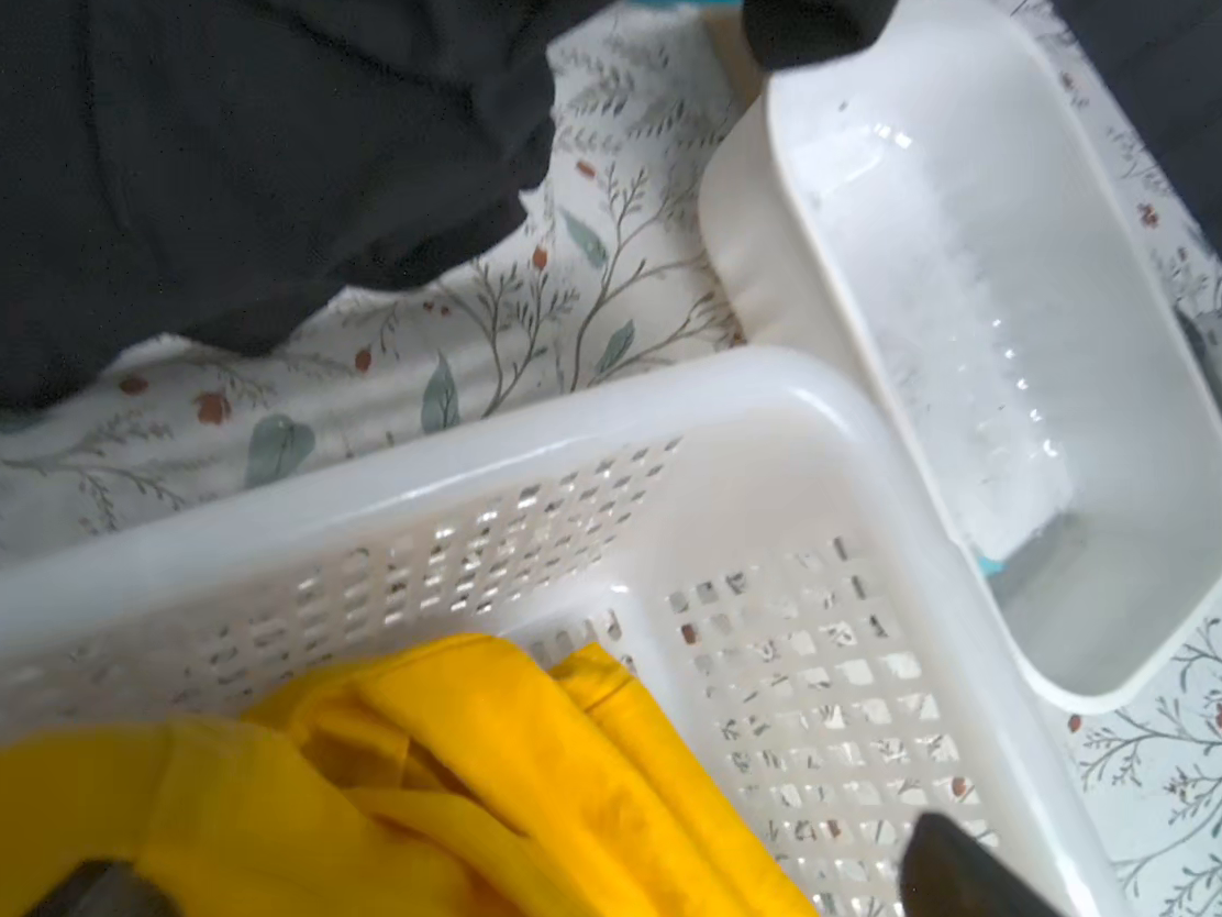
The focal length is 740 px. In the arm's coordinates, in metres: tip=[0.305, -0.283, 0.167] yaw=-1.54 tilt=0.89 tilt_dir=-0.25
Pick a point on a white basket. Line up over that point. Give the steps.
White basket: at (700, 518)
Where the gripper would land: (378, 790)
Offset right in the picture ≈ 0.082 m
Offset up in the picture ≈ 0.072 m
Picture right, in the arm's axes = (cos(yaw), sin(yaw)) = (cos(-1.54), sin(-1.54)) = (0.031, -1.000)
Picture up, in the arm's axes = (-sin(yaw), cos(yaw)) = (1.000, 0.031)
Move = offset right × picture right + offset up × picture up = 0.082 × (0.031, -1.000) + 0.072 × (1.000, 0.031) = (0.075, -0.080) m
Target = tip + move = (0.305, -0.283) + (0.075, -0.080) = (0.380, -0.363) m
Distance to move = √(0.075² + (-0.080)²) = 0.110 m
Lined up already (within 0.02 m)? 0.110 ≥ 0.02, so no
